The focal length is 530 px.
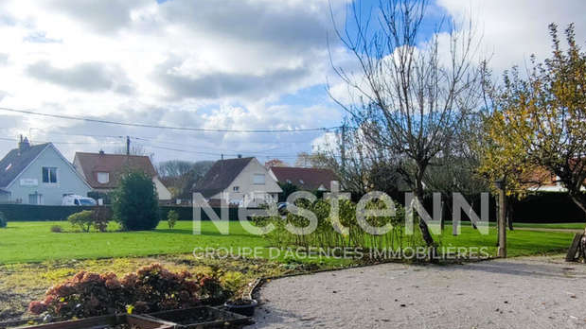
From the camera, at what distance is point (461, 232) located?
64.3ft

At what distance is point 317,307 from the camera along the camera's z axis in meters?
6.74

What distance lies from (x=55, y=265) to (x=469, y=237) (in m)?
12.4

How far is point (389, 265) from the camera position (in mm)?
10999

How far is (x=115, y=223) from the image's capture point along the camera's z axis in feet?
73.8

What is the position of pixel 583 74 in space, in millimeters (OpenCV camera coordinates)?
(5631, -1741, 10087)

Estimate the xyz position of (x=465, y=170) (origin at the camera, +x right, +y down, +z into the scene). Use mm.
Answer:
(6258, 237, 18900)

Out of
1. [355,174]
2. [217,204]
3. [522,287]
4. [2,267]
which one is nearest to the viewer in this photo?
[522,287]

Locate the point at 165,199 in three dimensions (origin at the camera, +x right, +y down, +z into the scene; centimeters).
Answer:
(-887, 262, 3850)

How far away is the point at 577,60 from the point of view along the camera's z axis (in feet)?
33.5

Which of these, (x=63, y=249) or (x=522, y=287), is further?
(x=63, y=249)

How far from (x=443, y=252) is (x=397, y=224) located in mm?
1787

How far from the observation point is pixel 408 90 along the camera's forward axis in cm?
1160

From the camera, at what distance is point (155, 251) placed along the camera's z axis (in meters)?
13.5

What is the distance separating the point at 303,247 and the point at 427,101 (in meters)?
4.46

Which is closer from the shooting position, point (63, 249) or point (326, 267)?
point (326, 267)

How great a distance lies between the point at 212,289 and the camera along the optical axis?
6825 mm

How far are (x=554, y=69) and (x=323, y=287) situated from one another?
21.7ft

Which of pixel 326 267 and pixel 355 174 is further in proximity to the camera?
pixel 355 174

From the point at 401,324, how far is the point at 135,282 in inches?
125

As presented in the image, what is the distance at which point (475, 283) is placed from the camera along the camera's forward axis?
8644mm

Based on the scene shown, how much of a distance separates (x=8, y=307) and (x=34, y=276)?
8.78 feet

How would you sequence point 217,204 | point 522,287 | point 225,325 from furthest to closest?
1. point 217,204
2. point 522,287
3. point 225,325
